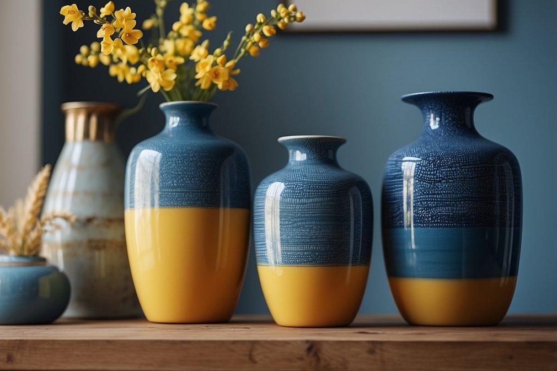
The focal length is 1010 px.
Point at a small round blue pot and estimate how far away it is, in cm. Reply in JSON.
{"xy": [17, 291], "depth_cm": 130.3}
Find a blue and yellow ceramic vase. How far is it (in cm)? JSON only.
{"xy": [452, 218], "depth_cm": 126.2}
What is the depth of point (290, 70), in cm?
168.2
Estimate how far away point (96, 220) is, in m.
1.42
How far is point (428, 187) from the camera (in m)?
1.27
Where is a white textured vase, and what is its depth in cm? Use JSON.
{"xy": [93, 214], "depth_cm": 141.9}
